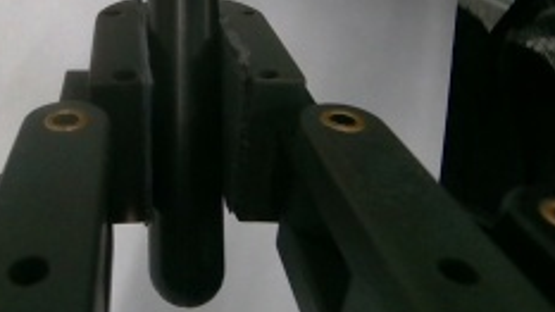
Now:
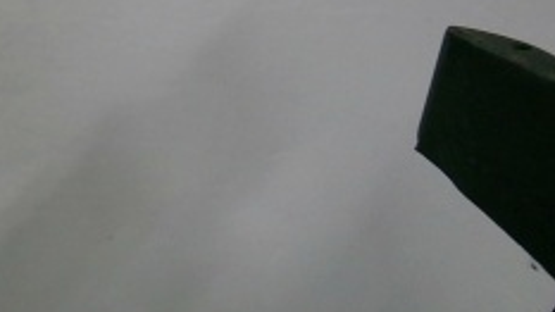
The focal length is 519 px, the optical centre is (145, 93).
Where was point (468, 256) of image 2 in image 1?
out of view
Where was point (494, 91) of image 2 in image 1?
on the gripper
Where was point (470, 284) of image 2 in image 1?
out of view
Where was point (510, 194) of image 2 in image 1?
on the gripper
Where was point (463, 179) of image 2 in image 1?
on the gripper
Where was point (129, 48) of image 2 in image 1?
out of view
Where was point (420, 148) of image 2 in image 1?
on the gripper
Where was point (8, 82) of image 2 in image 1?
out of view
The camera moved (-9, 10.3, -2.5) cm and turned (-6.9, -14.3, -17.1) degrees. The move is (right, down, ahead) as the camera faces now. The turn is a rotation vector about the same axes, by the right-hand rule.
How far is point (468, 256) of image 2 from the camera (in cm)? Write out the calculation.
In image 1: out of view, so can't triangulate
Depth ≈ 14.7 cm
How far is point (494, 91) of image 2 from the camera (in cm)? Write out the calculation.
In image 1: it moves with the camera, so can't triangulate
Depth ≈ 7.7 cm
